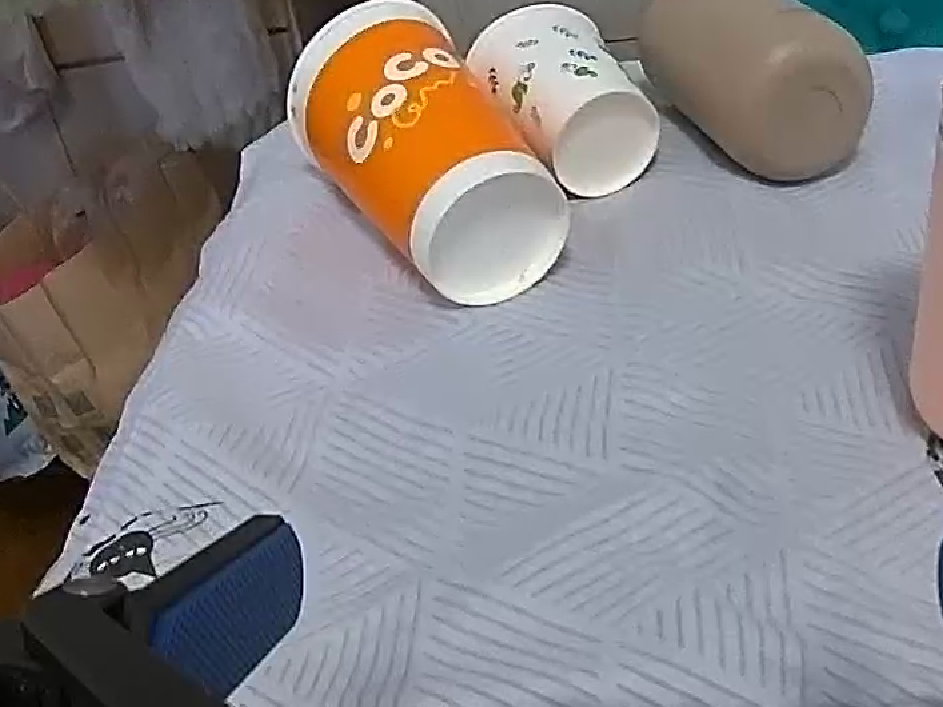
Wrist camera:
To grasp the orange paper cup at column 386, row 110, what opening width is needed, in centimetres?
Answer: roughly 6.6 centimetres
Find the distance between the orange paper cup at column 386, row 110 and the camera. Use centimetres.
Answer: roughly 37.7 centimetres
